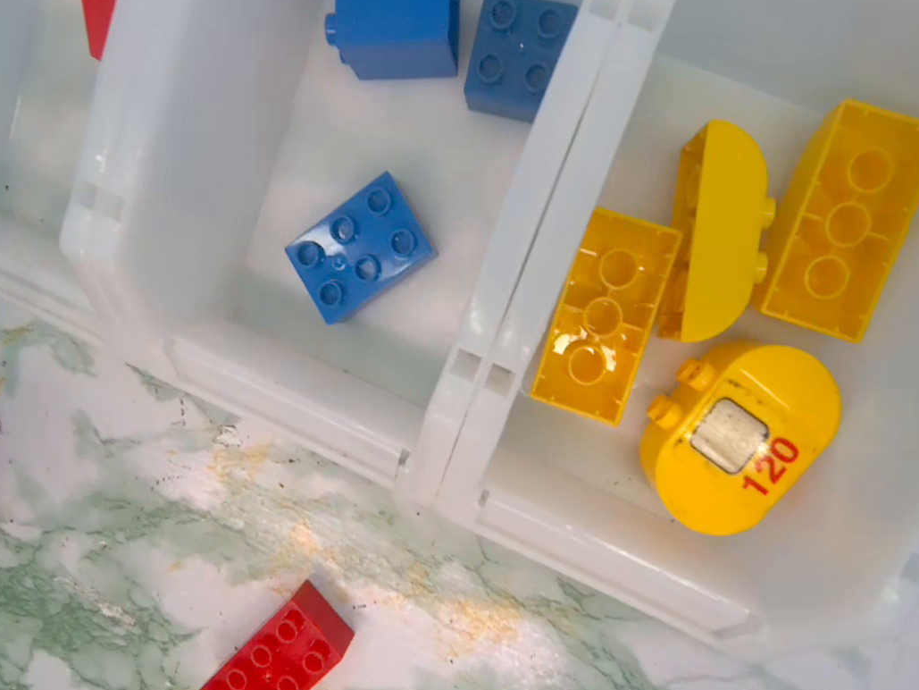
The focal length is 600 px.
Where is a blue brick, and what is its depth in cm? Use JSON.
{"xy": [363, 248], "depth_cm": 22.1}
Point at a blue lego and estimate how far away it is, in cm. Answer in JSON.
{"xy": [393, 28], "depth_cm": 19.7}
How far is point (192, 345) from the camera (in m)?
0.214
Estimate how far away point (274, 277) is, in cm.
24.9
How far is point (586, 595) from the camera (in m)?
0.243
